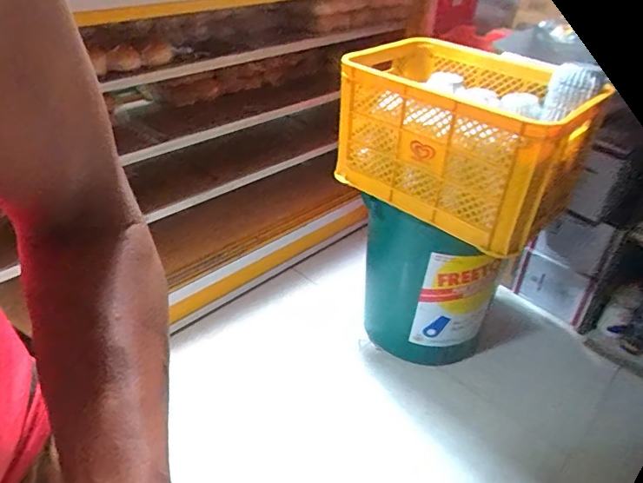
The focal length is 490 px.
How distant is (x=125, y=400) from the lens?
0.261m

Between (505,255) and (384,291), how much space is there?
0.682 metres

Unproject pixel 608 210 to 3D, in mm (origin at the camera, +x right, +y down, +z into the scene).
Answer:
(777, -83, 1336)

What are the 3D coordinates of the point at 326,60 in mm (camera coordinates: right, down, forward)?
(15, -552, 1505)

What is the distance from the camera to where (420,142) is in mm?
985

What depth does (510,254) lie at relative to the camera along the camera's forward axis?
3.365ft

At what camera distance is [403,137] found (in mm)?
1010

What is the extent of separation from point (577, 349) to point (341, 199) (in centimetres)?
87.1

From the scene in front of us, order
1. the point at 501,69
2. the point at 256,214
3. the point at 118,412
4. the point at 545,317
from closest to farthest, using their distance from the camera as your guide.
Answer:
the point at 118,412 → the point at 501,69 → the point at 545,317 → the point at 256,214

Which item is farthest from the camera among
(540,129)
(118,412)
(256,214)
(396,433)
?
(256,214)

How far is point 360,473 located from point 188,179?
1008 millimetres

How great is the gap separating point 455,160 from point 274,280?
0.952 meters

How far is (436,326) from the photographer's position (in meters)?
1.305

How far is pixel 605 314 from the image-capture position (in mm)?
1480

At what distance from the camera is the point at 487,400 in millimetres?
1356

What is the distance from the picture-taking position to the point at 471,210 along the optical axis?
39.39 inches

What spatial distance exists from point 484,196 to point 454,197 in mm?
73

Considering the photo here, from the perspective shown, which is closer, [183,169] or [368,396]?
[368,396]

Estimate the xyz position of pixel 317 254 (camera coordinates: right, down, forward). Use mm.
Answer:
(-14, 48, 1750)

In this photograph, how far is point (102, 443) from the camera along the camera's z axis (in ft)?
0.829

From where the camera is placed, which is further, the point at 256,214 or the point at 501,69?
the point at 256,214

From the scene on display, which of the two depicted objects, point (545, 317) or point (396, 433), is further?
point (545, 317)

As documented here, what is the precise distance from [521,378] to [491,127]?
0.862 m
